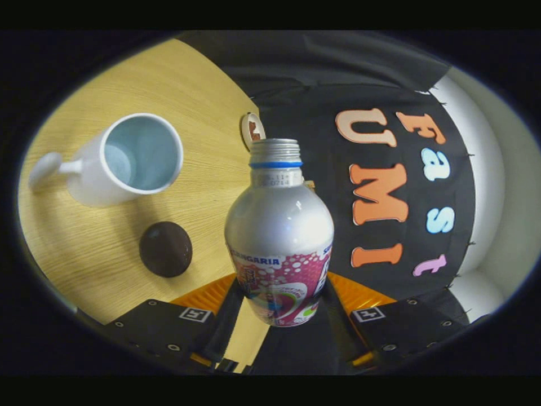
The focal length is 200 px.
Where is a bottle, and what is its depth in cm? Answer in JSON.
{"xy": [279, 221], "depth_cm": 8.7}
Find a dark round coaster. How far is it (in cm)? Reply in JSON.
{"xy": [164, 247], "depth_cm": 23.6}
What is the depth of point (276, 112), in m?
0.915
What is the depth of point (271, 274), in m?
0.093
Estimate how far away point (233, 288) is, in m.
0.113
